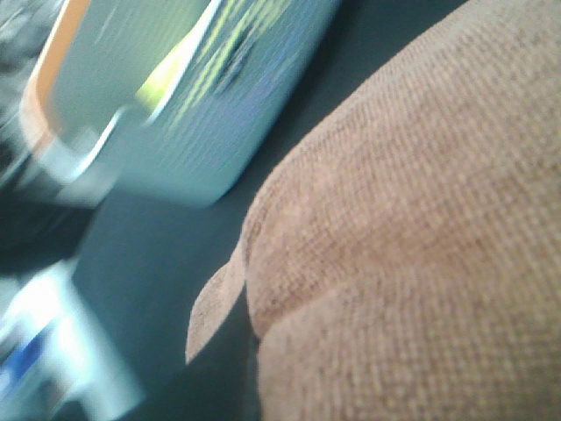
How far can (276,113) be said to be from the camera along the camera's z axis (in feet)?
1.79

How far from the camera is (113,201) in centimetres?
74.4

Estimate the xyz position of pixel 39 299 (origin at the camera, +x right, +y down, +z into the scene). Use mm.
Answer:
(-424, 183, 778)

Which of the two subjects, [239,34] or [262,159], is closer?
[239,34]

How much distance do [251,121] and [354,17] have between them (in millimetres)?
173

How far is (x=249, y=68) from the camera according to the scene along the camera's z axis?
487 mm

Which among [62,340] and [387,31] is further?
[62,340]

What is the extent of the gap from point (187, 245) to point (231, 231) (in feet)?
0.27

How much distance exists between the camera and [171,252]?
62.0 cm

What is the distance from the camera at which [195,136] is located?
49.9 cm

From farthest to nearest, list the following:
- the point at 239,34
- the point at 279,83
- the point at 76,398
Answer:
the point at 76,398, the point at 279,83, the point at 239,34

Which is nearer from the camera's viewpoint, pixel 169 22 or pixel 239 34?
pixel 239 34

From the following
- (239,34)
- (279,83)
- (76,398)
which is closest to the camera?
(239,34)

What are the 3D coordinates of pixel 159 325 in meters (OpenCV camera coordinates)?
(-0.164, 0.176, 0.596)

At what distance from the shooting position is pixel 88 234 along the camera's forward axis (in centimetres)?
74.9

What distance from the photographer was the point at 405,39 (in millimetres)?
474

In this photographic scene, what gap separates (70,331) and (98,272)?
10.2 cm

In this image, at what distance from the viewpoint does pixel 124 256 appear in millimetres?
685

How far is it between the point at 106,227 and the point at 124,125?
1.087 feet

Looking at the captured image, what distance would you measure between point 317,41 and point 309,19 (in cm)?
3.7

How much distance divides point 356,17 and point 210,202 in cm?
29.3

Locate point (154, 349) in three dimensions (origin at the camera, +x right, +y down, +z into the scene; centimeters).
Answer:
(-16.7, 20.5, 58.7)

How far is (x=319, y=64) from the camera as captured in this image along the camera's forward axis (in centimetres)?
53.4
